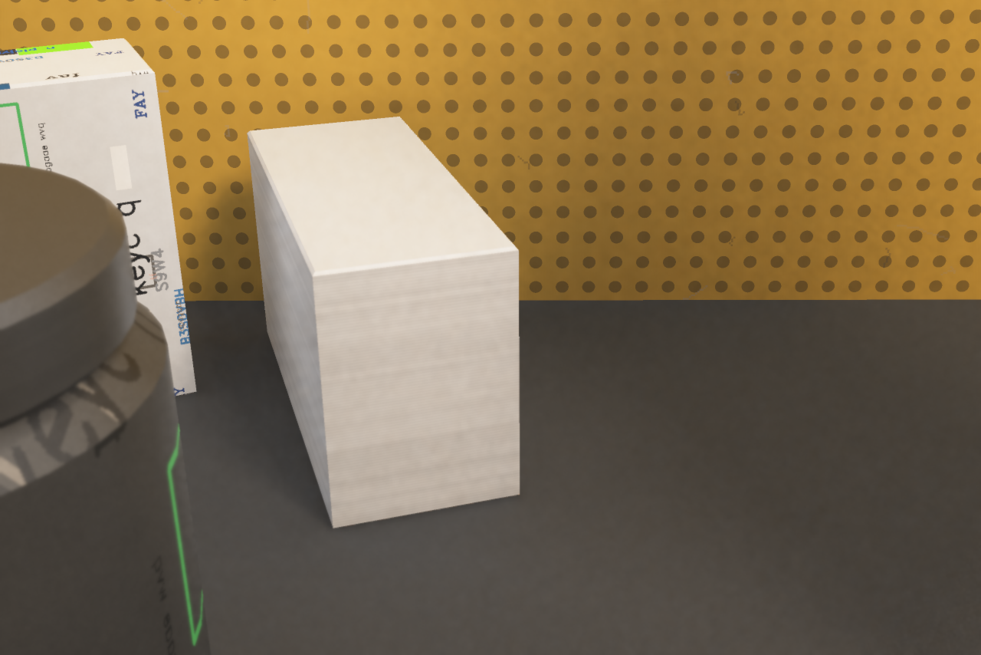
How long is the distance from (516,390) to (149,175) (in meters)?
0.108

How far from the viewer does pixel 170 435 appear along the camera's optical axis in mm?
172

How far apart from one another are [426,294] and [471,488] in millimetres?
50

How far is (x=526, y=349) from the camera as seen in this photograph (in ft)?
1.167

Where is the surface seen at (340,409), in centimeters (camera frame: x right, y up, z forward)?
(-3.2, -1.7, 26.3)

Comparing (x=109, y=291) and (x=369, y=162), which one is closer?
(x=109, y=291)

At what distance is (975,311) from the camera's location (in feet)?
1.230

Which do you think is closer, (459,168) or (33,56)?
(33,56)

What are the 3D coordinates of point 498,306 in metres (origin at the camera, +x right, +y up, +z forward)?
(0.002, 0.004, 0.264)

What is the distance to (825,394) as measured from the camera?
1.078ft

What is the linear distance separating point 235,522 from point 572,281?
0.479 feet

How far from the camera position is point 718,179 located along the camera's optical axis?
14.50 inches

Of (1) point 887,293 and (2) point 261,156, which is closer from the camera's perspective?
(2) point 261,156

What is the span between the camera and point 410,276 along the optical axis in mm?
255

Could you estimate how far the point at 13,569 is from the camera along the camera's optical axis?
145 mm

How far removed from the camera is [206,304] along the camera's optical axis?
1.272 feet

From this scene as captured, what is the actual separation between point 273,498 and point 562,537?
0.223 feet
